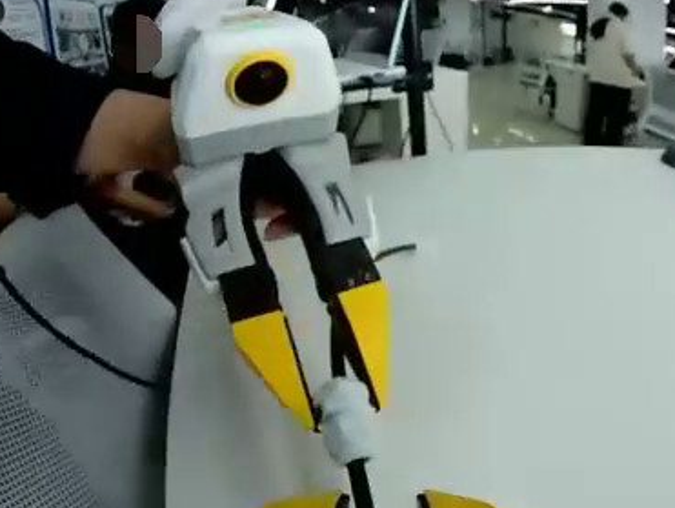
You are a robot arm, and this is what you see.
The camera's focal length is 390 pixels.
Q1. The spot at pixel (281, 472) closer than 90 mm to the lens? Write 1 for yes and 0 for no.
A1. 0

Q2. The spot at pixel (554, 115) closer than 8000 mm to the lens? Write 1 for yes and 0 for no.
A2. 1

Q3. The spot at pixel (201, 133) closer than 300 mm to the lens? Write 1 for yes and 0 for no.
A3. 1

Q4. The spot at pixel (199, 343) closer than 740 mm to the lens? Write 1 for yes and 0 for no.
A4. 1

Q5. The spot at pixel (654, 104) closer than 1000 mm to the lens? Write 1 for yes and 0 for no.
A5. 0

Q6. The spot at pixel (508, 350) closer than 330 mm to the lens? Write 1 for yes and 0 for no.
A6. 1

